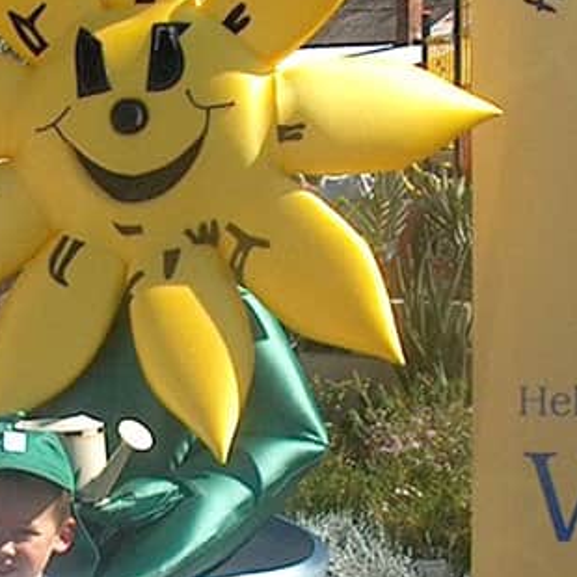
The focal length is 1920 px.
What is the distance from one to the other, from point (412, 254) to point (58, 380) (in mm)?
3447

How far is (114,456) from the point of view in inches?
128

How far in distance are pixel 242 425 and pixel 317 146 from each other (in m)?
0.52

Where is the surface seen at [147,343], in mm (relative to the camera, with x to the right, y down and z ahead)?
(-246, 96, 3350)

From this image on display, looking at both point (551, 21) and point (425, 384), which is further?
point (425, 384)

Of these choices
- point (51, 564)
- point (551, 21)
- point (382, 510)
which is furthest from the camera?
point (382, 510)

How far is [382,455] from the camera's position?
5.84 meters

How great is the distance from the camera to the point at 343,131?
11.1ft

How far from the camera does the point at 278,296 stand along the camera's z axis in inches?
133

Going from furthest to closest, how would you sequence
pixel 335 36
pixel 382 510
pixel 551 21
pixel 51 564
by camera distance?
pixel 335 36 → pixel 382 510 → pixel 551 21 → pixel 51 564

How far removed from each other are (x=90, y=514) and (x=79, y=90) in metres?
0.80

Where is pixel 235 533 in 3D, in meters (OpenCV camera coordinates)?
(-0.09, 0.42, 3.28)

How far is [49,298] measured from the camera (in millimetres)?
3480

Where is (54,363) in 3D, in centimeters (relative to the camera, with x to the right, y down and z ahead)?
(-42, 14, 345)

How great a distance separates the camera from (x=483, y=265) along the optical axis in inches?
151

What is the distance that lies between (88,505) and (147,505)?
0.35ft

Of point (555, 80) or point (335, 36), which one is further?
point (335, 36)

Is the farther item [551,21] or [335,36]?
[335,36]

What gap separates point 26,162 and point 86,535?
2.60 ft

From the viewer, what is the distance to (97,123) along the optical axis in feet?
11.3

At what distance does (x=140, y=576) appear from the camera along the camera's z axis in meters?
3.11

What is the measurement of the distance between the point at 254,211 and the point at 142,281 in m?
0.24

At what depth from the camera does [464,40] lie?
721cm
